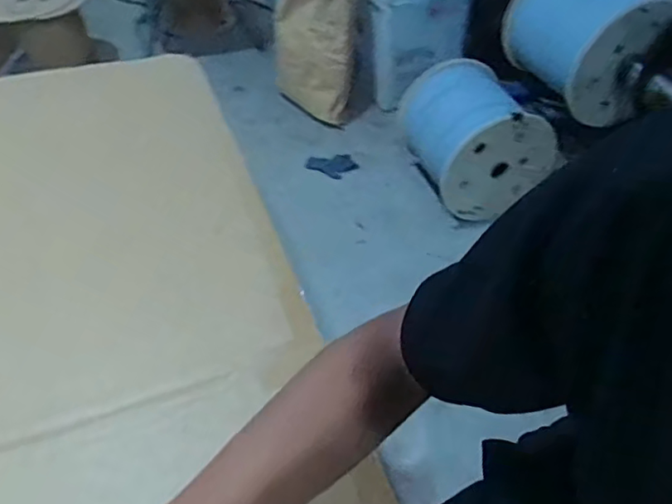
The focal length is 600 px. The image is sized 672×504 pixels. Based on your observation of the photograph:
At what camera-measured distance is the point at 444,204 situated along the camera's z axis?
5.724 ft

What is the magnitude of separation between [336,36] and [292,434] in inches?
70.14

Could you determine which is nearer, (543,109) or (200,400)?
(200,400)

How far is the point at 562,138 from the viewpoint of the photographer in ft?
5.250

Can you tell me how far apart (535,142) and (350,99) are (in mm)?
755

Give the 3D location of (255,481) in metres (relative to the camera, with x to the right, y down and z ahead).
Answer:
(-0.048, 0.138, 0.359)

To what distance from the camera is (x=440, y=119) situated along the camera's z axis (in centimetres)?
178.4

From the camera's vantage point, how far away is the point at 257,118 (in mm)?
2000

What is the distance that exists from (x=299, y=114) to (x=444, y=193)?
0.652m

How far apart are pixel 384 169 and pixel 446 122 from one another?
9.63 inches

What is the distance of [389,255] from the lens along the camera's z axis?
1671 mm

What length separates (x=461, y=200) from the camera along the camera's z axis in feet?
5.631

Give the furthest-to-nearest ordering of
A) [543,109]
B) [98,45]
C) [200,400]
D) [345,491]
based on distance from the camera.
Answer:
[98,45] > [543,109] > [200,400] > [345,491]

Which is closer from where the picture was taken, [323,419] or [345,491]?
[323,419]

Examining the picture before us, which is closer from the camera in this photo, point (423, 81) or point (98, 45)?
point (423, 81)

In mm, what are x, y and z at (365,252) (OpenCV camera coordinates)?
(82, 1, 1683)

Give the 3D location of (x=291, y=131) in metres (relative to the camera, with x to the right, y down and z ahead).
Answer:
(-0.150, -0.406, 2.009)

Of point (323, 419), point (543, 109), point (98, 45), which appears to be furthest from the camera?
point (98, 45)

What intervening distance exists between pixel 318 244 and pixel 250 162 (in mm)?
374

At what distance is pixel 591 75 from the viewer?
63.50 inches

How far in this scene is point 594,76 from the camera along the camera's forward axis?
63.84 inches

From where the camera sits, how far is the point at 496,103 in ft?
5.612

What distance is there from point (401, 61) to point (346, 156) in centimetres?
40.5
